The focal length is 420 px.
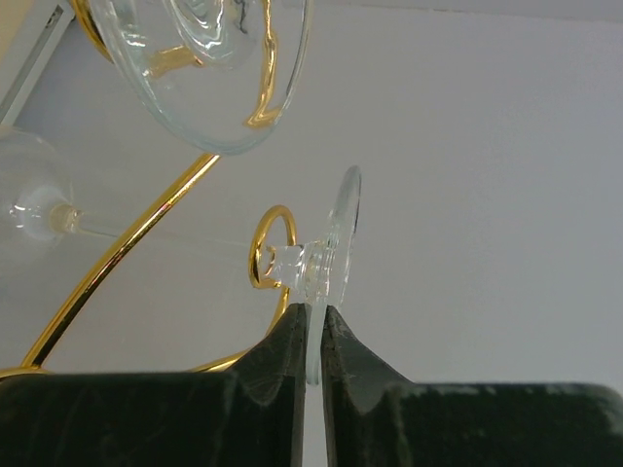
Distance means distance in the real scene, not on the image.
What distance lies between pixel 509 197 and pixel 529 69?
0.121 metres

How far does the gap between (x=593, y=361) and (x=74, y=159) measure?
46.8 centimetres

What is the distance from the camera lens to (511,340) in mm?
289

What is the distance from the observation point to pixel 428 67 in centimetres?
37.4

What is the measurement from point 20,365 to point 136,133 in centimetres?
22.5

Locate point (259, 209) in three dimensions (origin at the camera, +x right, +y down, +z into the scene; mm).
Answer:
(-44, -20, 358)

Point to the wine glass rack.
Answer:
[126,251]

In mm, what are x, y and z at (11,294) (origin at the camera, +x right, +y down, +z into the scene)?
(-265, 54, 374)

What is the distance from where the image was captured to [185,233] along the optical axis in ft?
1.194

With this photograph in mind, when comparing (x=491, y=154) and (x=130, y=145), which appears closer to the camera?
(x=491, y=154)

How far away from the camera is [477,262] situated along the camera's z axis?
1.019ft

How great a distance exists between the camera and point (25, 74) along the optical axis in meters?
0.415

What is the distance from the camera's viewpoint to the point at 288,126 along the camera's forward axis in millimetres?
381

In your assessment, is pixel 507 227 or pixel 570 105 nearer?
pixel 507 227

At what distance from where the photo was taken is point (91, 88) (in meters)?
0.438

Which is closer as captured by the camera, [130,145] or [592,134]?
[592,134]

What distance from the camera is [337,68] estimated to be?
15.43 inches

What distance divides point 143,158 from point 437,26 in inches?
11.75
